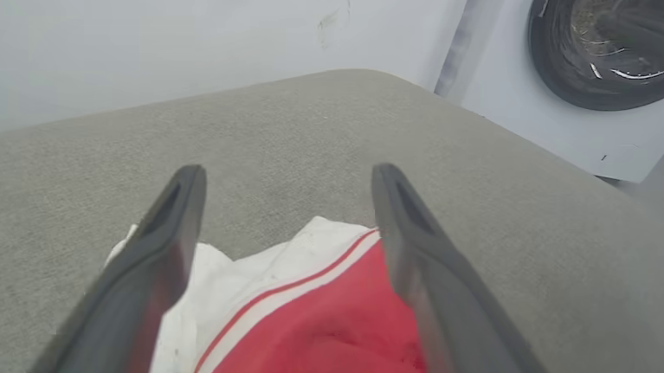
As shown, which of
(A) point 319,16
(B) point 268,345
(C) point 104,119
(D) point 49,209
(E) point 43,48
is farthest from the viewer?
(A) point 319,16

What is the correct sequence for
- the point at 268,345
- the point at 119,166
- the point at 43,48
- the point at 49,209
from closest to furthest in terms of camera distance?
the point at 268,345, the point at 49,209, the point at 119,166, the point at 43,48

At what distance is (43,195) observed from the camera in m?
0.278

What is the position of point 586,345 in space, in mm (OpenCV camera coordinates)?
(169, 106, 299)

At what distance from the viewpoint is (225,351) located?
0.168 meters

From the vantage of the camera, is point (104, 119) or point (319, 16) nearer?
point (104, 119)

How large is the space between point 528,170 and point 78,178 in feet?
1.424

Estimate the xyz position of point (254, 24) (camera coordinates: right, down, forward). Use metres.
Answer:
(-0.125, -0.259, 0.652)

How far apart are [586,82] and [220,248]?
3.606 feet

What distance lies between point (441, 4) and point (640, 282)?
824 mm

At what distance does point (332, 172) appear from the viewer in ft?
1.224

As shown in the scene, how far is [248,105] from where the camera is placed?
461 mm

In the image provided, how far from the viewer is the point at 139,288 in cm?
7.1

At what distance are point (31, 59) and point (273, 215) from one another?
38.0cm

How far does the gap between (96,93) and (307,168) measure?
35.0cm

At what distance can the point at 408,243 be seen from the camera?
0.082 m

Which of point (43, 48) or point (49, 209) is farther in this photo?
point (43, 48)

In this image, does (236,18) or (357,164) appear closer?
(357,164)

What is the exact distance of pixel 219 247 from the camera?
10.80 inches

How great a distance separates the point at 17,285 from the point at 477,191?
36.2 cm

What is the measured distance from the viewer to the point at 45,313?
0.212 metres

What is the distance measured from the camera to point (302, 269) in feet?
0.671

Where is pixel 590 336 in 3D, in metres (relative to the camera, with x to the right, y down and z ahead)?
(0.176, 0.102, 0.307)
